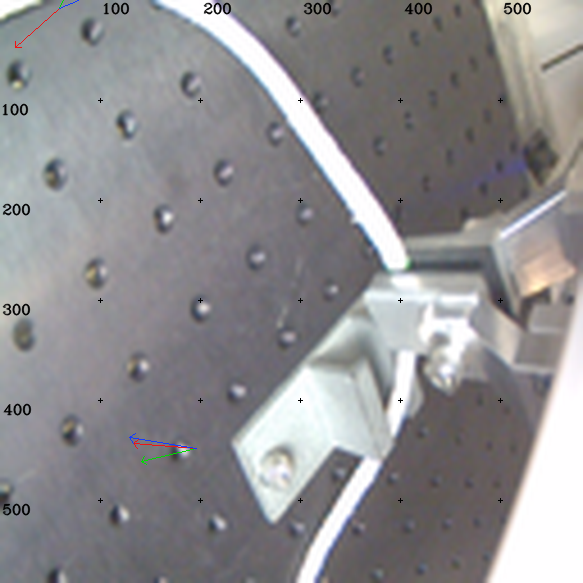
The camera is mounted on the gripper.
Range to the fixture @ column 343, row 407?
Approximately 0.167 m.
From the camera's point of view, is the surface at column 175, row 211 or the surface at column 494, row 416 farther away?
The surface at column 494, row 416.
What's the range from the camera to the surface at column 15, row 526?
Approximately 0.114 m.
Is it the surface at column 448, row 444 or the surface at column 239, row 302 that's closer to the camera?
The surface at column 239, row 302.
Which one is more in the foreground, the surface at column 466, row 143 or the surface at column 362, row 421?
The surface at column 362, row 421.
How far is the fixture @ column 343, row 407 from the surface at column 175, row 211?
Approximately 0.077 m.
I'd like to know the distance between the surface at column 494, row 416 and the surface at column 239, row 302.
Approximately 0.180 m.
